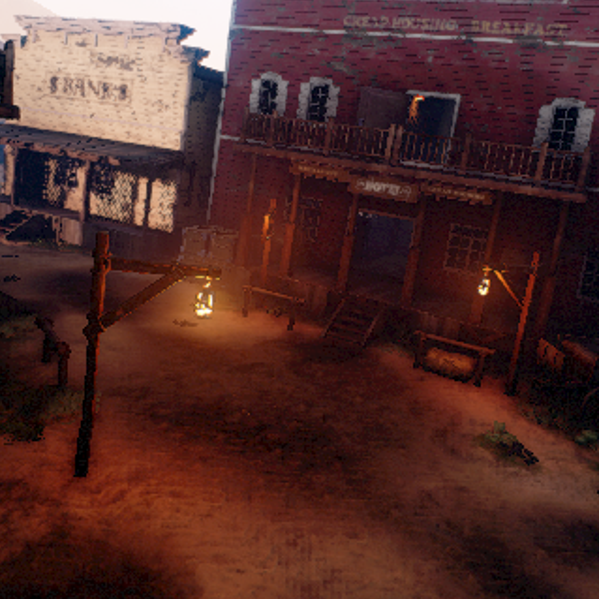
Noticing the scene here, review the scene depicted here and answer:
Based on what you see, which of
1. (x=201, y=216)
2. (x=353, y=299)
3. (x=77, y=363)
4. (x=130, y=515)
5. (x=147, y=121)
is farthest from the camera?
(x=201, y=216)

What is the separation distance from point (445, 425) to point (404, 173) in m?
7.19

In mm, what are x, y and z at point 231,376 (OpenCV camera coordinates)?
(-1408, 1558, 12865)

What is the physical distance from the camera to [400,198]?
53.3 feet

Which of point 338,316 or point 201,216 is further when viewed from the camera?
point 201,216

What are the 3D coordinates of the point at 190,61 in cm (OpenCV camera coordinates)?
(-411, -912, 2221)

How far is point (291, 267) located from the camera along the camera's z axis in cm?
1895

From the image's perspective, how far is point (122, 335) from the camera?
14373 millimetres

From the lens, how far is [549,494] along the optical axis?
9838 mm

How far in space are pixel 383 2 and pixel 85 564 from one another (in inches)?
711

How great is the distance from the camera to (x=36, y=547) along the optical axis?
23.3 feet

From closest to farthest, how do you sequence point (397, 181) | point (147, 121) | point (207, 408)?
point (207, 408) < point (397, 181) < point (147, 121)

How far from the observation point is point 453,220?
18.9 meters

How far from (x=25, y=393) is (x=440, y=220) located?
1318 centimetres

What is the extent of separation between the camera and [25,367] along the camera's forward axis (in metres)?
11.8

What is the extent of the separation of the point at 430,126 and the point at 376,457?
19438 mm

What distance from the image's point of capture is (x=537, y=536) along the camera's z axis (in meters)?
8.68

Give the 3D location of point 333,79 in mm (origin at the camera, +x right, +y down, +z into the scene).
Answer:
(1173, -7581, 19979)

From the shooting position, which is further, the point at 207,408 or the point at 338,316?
the point at 338,316

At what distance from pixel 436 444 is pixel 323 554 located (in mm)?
4127

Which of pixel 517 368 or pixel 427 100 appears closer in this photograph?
pixel 517 368

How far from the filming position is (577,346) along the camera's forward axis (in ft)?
43.4

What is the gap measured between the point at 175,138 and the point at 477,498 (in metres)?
18.3
